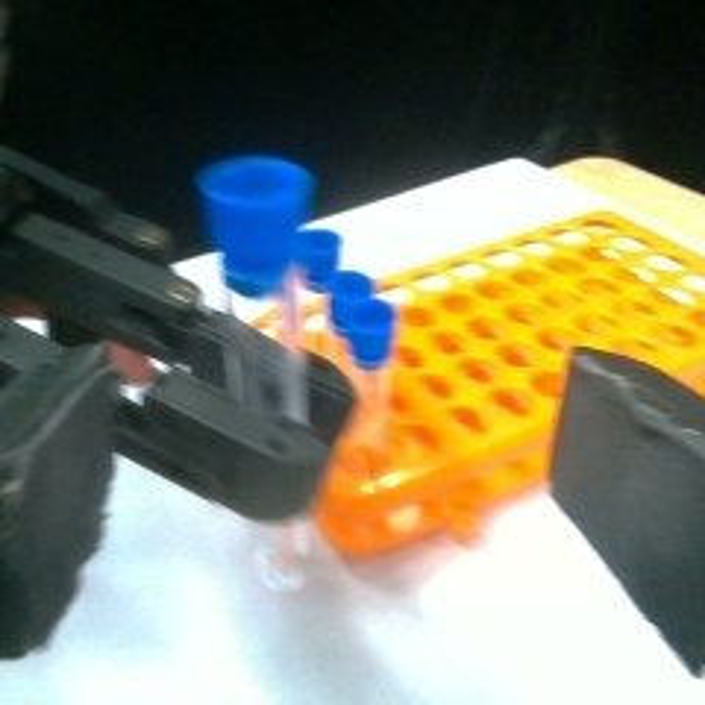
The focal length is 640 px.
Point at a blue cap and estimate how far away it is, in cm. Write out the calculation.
Position in the image: (254, 186)
Endpoints: (255, 157), (255, 295)
Apparent span = 295 - 157 = 138 px
Actual span: about 2.5 cm
Distance = focal length * actual span / apparent span = 640 * 2.5 / 138 = 11.6 cm
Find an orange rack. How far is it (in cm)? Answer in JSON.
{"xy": [588, 283], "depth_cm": 32.1}
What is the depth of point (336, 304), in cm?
20.5
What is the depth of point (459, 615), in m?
0.243
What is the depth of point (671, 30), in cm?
123.7
